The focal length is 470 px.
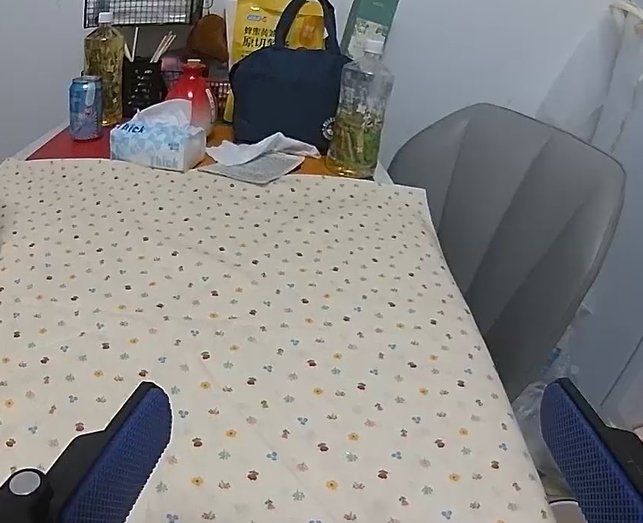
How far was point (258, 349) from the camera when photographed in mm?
398

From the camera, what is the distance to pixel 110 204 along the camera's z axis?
1.888ft

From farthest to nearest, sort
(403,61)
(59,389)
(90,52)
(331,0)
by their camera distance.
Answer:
1. (403,61)
2. (331,0)
3. (90,52)
4. (59,389)

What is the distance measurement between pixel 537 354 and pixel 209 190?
1.834 feet

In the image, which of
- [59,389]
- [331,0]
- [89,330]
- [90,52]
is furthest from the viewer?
[331,0]

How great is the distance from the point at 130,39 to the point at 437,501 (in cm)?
101.6

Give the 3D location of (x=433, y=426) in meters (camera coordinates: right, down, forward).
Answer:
(0.088, 0.132, 0.348)

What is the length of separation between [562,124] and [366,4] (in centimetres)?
65.7

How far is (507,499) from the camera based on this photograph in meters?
0.290

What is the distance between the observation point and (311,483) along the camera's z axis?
0.951 feet

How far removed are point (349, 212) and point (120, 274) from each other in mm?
331

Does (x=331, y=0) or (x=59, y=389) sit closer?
(x=59, y=389)

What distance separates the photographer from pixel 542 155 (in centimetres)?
78.2

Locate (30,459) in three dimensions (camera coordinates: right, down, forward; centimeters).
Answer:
(-20.5, 13.7, 25.7)

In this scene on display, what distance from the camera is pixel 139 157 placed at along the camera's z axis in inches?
26.80

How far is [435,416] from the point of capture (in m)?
0.357

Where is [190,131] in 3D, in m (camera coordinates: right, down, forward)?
(-0.208, -0.203, 0.698)

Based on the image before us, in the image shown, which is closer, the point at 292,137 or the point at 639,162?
the point at 292,137

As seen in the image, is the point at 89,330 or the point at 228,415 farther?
the point at 89,330

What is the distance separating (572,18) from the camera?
3.412 ft

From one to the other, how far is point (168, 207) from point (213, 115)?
0.291 meters

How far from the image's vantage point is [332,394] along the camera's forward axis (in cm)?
36.6

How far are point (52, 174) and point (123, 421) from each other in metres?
0.686
